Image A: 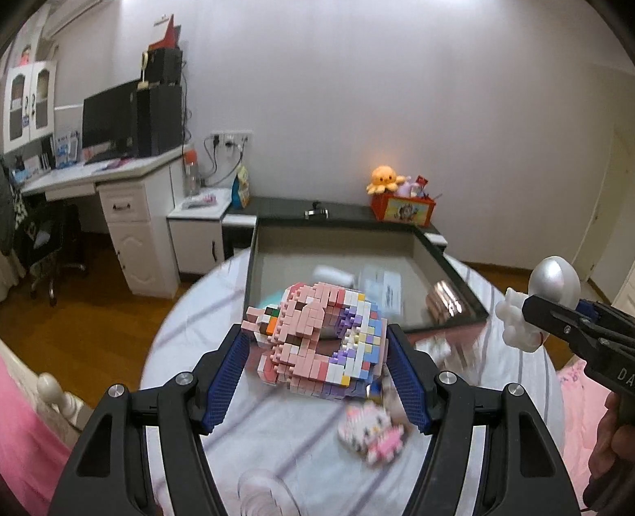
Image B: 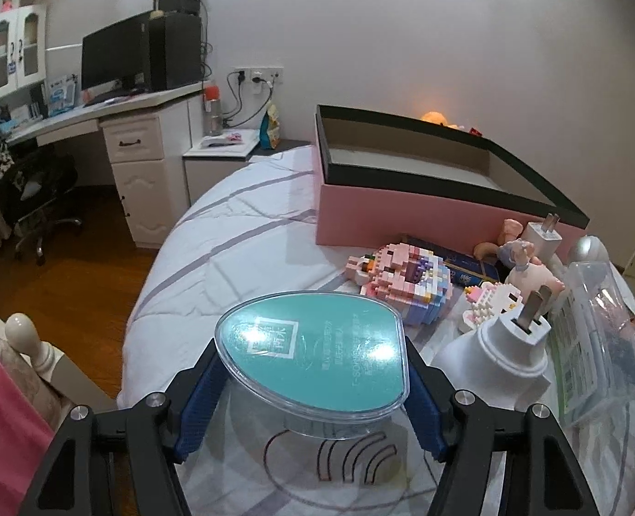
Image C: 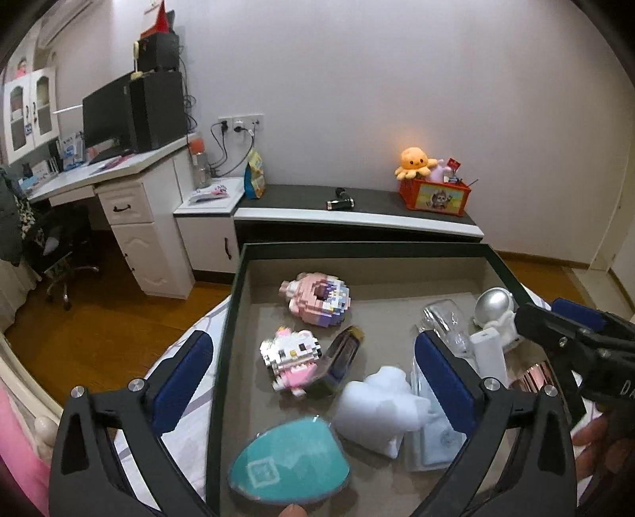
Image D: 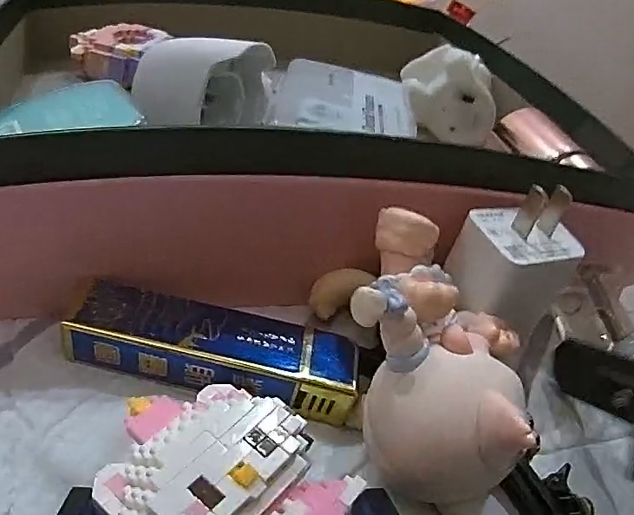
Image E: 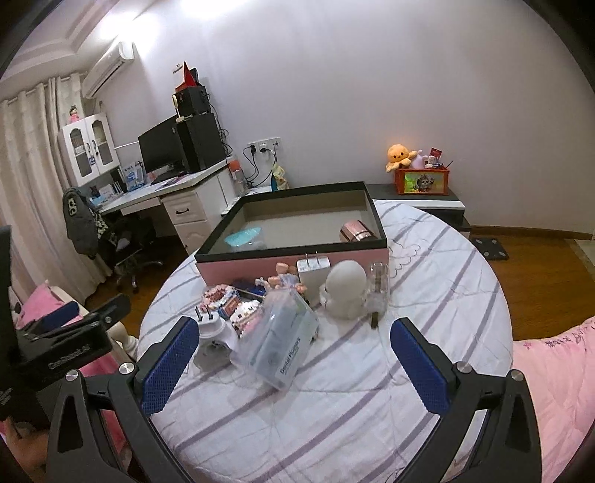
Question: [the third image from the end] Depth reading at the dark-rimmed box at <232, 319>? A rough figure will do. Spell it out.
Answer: Seventeen centimetres.

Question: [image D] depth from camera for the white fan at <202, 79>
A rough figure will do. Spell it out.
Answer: Eighteen centimetres.

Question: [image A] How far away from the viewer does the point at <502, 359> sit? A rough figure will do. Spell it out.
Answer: Twenty-five centimetres.

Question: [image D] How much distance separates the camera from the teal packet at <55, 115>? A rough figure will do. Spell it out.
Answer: Sixteen centimetres.

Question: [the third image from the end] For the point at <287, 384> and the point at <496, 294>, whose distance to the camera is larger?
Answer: The point at <496, 294>.

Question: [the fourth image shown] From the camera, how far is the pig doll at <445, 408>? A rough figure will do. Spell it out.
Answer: Eleven centimetres.

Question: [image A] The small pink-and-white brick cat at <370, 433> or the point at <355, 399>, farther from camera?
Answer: The point at <355, 399>.

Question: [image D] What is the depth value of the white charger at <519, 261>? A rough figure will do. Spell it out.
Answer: Fourteen centimetres.

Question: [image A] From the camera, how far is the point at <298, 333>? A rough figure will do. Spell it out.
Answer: Ten centimetres.

